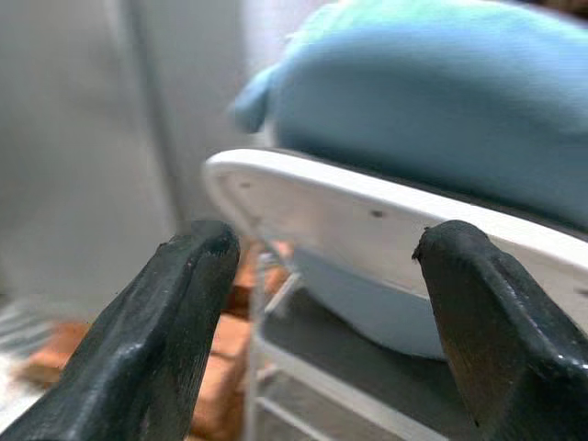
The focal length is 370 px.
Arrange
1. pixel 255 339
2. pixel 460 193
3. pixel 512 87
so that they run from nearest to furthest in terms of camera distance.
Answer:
pixel 512 87
pixel 460 193
pixel 255 339

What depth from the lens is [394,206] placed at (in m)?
0.22

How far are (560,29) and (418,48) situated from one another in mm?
60

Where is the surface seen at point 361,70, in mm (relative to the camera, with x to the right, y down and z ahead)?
(37, -83, 207)

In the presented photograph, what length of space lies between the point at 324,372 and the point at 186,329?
49.5 cm

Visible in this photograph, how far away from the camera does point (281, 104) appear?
10.35 inches

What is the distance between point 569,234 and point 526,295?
16.3cm

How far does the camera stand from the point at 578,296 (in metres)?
0.20

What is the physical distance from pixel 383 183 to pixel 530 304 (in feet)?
0.54

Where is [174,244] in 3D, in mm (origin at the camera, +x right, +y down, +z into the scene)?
(-26, 6, 78)

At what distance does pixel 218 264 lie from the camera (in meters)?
0.09

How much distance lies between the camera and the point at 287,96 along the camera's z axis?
0.26m

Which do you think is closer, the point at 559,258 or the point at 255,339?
the point at 559,258

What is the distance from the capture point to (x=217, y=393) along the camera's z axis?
0.72 meters

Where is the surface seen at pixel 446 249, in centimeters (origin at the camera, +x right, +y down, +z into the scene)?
(3.6, 0.7, 8.7)

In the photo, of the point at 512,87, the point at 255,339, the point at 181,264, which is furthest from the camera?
the point at 255,339

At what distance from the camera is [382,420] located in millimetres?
471

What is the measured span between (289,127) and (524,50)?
0.15 metres

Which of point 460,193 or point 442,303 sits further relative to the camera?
point 460,193

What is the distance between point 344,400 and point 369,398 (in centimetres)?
3.5

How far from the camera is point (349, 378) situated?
1.654 ft

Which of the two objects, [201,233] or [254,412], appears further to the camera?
[254,412]

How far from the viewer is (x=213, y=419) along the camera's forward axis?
0.72 metres
